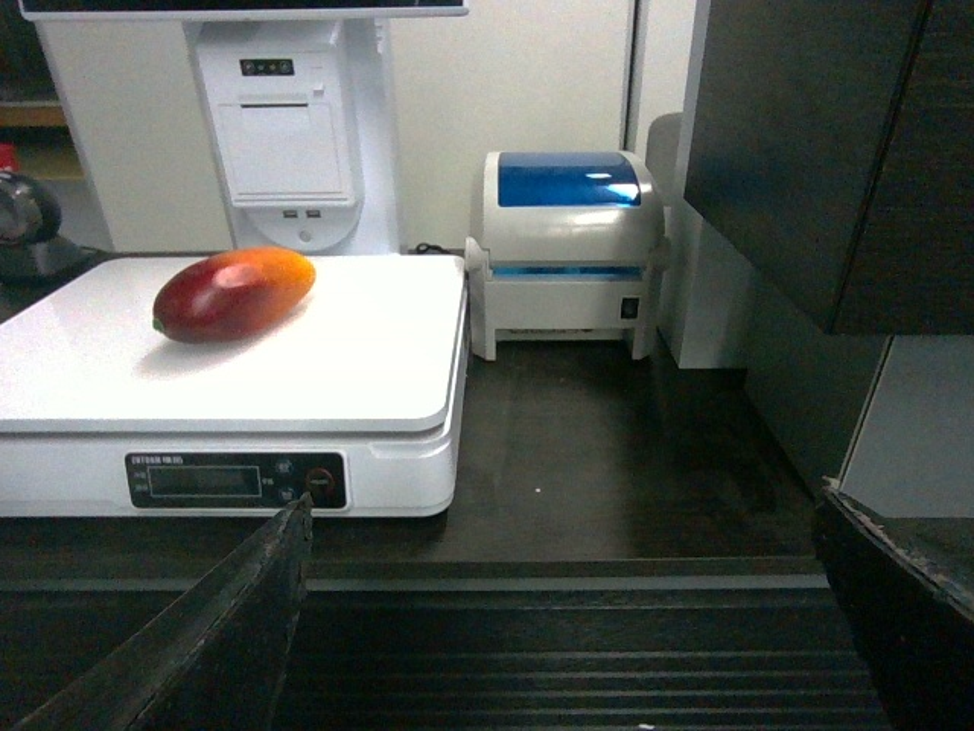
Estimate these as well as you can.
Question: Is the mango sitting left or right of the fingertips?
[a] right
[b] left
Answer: b

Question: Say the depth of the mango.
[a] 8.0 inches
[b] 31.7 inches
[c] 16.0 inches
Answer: c

